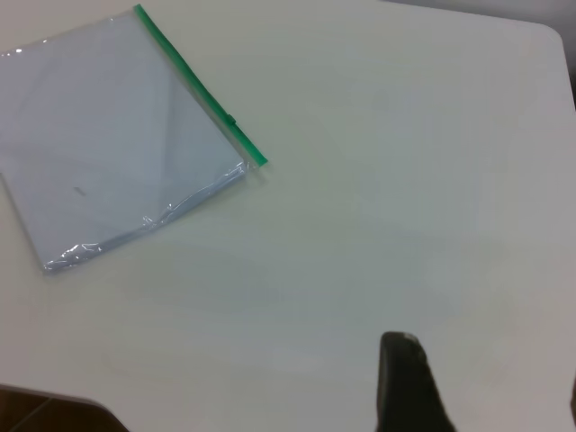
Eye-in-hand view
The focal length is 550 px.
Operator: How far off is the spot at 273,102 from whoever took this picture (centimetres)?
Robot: Approximately 61.0 centimeters
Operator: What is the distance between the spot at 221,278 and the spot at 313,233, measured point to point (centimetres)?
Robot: Approximately 9.8 centimeters
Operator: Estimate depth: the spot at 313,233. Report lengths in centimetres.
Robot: Approximately 52.6 centimeters
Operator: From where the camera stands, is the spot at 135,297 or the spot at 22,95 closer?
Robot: The spot at 135,297
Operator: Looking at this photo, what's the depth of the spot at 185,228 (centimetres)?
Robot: Approximately 52.4 centimeters
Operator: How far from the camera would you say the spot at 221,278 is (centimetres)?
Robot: Approximately 49.9 centimeters
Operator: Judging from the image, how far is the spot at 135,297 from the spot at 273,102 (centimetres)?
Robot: Approximately 26.4 centimeters
